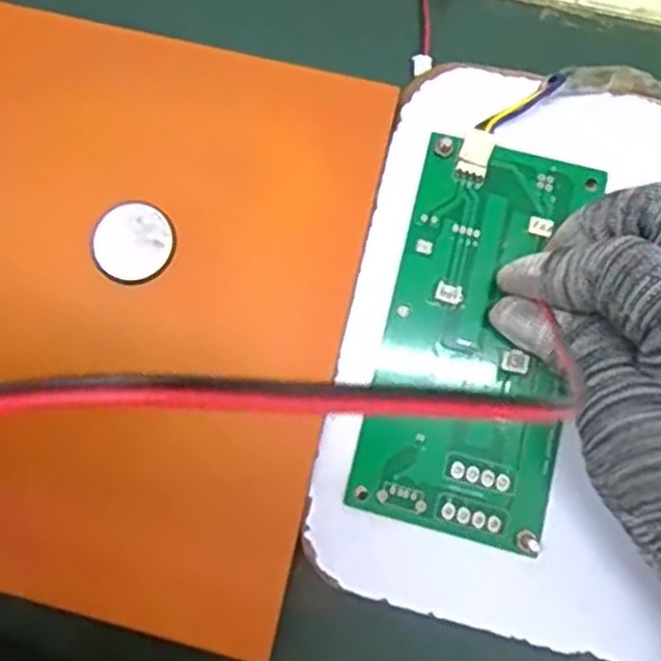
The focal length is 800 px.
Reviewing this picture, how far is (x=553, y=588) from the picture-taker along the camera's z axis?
278 millimetres

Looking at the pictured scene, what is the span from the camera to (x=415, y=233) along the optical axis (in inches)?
11.32

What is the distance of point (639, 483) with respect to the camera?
23.2cm

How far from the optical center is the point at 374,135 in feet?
0.956

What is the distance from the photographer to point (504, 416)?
28.1cm

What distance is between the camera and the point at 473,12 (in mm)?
314

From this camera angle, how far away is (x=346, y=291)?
286 mm

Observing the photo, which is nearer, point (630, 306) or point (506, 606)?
point (630, 306)

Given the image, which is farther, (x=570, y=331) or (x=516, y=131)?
(x=516, y=131)

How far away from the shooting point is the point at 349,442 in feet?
0.928

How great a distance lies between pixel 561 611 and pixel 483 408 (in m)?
0.067

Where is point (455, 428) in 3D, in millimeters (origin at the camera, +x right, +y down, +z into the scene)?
(42, 31, 280)

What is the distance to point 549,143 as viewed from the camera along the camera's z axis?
0.297 metres

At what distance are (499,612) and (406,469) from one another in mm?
53

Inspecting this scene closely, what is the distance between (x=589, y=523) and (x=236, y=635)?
0.395ft

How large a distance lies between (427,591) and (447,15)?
8.50 inches

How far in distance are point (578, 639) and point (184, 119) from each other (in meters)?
0.226

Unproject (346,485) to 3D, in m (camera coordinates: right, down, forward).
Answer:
(0.005, 0.050, 0.281)

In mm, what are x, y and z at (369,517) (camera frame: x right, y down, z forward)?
(13, 60, 281)

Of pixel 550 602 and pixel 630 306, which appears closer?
pixel 630 306

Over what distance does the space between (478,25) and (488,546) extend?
0.649ft

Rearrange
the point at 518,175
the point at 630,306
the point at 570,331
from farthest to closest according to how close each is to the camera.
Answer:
1. the point at 518,175
2. the point at 570,331
3. the point at 630,306

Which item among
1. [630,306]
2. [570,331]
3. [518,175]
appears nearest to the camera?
[630,306]
